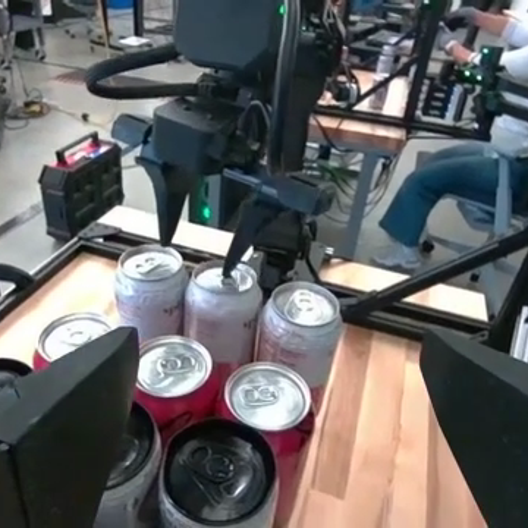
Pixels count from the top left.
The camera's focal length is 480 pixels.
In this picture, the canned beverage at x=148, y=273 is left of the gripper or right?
Left, that's it.
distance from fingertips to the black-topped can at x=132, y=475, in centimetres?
Approximately 14.0 cm.
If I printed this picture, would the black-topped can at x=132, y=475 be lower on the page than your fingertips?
Yes.
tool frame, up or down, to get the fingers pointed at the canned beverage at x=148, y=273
Shift down.
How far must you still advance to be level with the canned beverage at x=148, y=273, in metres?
Around 0.275 m forward.
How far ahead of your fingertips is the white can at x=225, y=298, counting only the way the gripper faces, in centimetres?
That'd be 25.2 cm.
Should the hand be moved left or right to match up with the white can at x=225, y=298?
I'd say left.
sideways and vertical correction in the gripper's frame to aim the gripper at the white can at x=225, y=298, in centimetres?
Move the gripper 2.5 cm left and 9.7 cm down.
